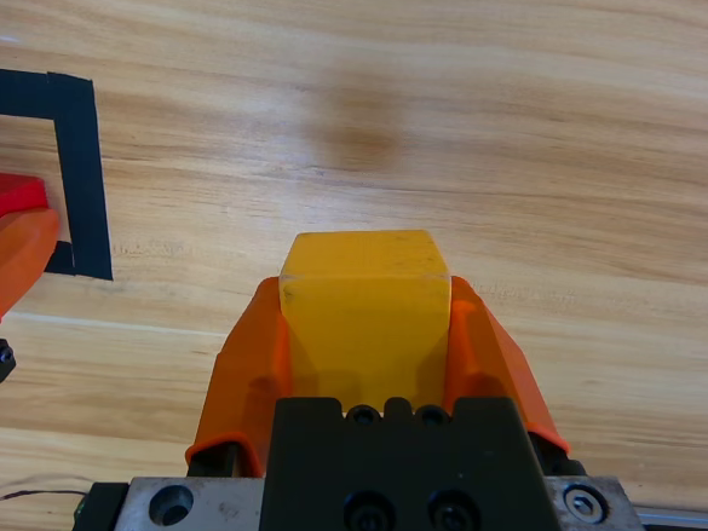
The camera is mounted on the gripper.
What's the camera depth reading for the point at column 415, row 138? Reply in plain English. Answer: Approximately 0.221 m.
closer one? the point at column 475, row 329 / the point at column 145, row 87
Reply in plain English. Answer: Going with the point at column 475, row 329.
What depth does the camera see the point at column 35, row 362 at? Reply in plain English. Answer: Maybe 0.276 m.
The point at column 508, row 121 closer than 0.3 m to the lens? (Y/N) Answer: Y.
